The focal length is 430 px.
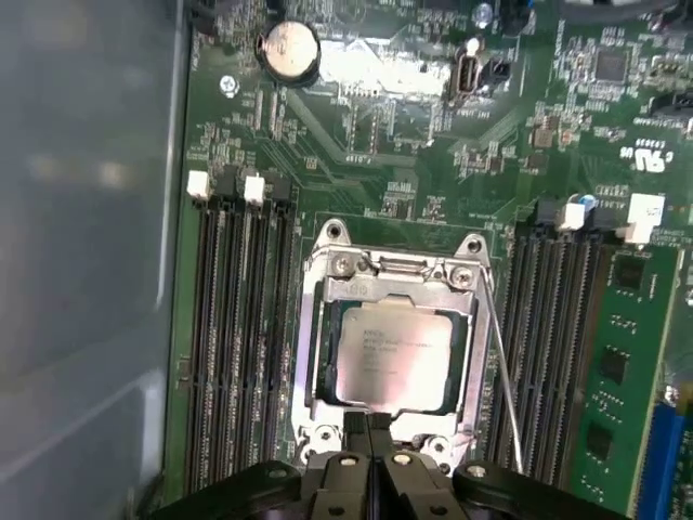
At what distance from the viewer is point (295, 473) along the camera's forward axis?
0.347 ft

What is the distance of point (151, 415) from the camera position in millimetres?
175

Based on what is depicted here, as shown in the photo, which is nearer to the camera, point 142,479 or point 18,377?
point 18,377

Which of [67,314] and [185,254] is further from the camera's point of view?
[185,254]

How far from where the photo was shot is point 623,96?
0.165 meters

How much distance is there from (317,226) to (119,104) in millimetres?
79

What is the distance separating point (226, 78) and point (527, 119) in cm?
11.8

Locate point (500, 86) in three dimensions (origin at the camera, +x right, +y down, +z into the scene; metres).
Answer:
(0.061, -0.069, 0.166)

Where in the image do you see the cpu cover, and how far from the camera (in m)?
(401, 281), 0.166 m

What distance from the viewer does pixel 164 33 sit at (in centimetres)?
15.0

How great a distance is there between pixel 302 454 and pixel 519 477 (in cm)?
10.0

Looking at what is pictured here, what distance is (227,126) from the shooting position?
16.8cm

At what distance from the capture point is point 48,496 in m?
0.116

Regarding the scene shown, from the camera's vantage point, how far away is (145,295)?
156 mm

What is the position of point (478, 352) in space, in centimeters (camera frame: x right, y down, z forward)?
(5.4, 3.5, 17.3)

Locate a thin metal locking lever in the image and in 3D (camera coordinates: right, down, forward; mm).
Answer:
[505, 377], at (65, 46, 174)

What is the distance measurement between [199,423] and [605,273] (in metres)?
0.172

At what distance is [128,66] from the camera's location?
0.427 ft
